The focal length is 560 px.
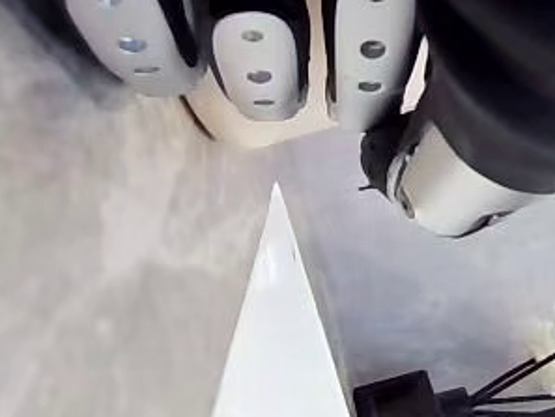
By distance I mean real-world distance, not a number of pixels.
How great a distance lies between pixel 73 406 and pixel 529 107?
0.074 meters

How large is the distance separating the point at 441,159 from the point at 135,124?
0.205 feet

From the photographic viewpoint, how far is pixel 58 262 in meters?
0.087

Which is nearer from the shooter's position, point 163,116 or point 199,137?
point 163,116

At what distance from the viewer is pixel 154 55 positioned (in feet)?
0.323

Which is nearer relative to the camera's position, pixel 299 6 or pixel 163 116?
pixel 299 6

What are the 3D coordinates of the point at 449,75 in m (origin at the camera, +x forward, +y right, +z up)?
(0.072, 0.023, 0.018)

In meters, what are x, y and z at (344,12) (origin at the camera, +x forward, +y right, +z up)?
(0.083, 0.010, 0.030)

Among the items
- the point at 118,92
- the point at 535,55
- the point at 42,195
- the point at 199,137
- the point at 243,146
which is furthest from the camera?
the point at 243,146

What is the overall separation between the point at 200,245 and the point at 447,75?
88 mm

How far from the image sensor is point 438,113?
0.084m

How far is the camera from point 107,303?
0.325ft

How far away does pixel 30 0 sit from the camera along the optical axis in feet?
0.288

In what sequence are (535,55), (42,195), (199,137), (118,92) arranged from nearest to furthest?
(535,55), (42,195), (118,92), (199,137)

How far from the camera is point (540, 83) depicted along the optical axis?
2.44 inches

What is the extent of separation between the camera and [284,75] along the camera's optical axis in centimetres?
10.4

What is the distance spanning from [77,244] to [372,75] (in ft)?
0.182

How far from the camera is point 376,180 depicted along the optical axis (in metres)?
0.126

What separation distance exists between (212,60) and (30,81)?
0.031 meters

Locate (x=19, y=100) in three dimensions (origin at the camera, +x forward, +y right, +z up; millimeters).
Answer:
(83, -36, 16)

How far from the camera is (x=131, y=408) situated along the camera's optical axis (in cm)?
10.2

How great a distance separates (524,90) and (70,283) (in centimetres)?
7.0

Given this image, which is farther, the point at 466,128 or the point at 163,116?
the point at 163,116
